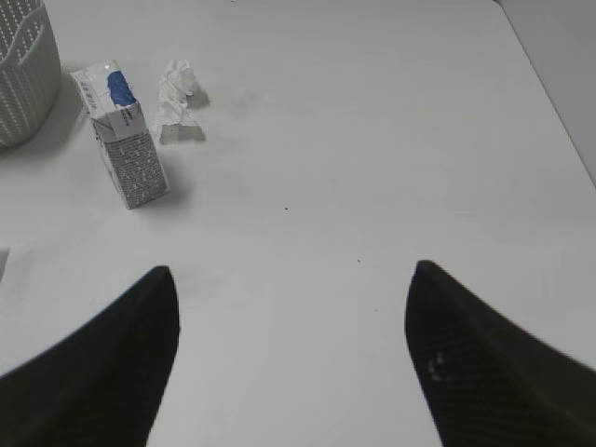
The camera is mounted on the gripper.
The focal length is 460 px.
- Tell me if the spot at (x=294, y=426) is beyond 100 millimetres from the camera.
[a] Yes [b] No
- a
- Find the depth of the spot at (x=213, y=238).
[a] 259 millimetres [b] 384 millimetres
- b
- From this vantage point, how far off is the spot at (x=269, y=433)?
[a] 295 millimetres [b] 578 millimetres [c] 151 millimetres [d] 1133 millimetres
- a
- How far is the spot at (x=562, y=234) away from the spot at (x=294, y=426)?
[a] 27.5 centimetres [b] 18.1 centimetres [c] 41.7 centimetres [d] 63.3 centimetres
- a
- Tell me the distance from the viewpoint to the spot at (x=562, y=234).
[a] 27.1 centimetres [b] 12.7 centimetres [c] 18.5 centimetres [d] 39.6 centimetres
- d
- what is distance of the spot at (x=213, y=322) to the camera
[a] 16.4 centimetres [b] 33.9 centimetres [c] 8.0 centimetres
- b
